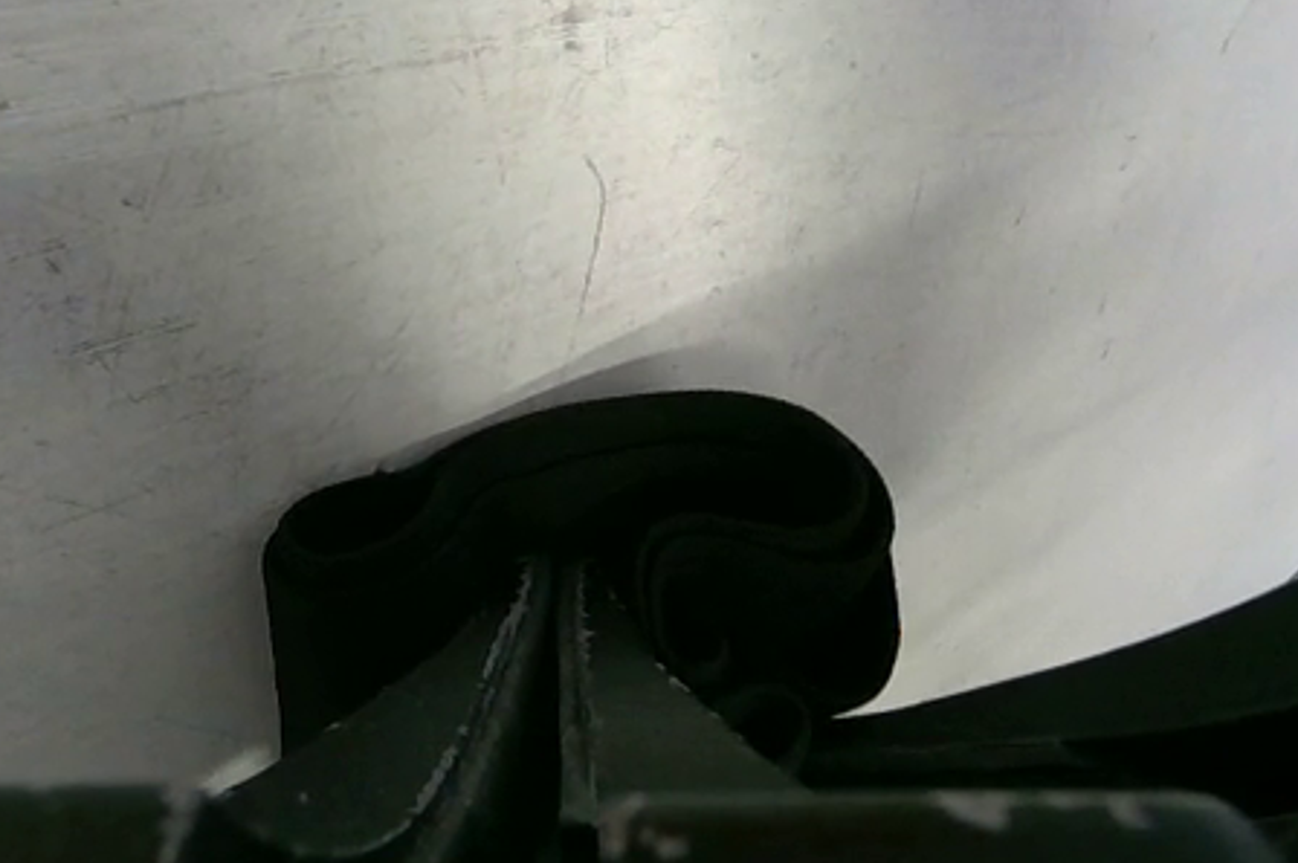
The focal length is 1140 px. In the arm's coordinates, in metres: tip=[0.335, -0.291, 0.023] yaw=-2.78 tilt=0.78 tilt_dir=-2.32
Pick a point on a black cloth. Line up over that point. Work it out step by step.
Black cloth: pixel (734, 519)
Spot straight below the gripper: (517, 547)
Gap right in the picture ≈ 0.019 m
Gap up in the picture ≈ 0.007 m
Picture right, in the arm's axes = (cos(yaw), sin(yaw)) = (cos(-2.78), sin(-2.78)) = (-0.935, -0.354)
Picture up, in the arm's axes = (-sin(yaw), cos(yaw)) = (0.354, -0.935)
Move = gap right × picture right + gap up × picture up = 0.019 × (-0.935, -0.354) + 0.007 × (0.354, -0.935) = (-0.015, -0.013) m
New position = tip + move = (0.335, -0.291) + (-0.015, -0.013) = (0.320, -0.304) m
Length of the move = √((-0.015)² + (-0.013)²) = 0.01985 m
Lined up already (within 0.02 m)? 0.01985 < 0.02, so yes
